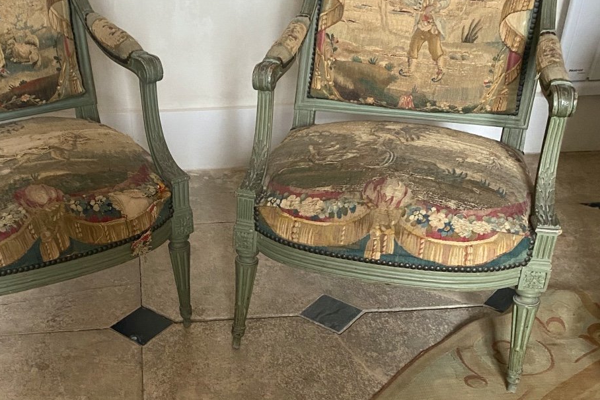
The z-distance from the camera to the chair seat cushion at 26,195 is 2.21 meters.
In this image, the depth of the padded arm rest at 280,54 is roughly 2.35 meters.
Seen from the camera, the point at 472,236 lies at a depth of 2.17 meters.
The camera is separated from the point at 489,112 by 2.47 meters.
The real-world distance between the padded arm rest at 280,54 and the chair seat cushion at 26,195 is approximately 0.64 meters.
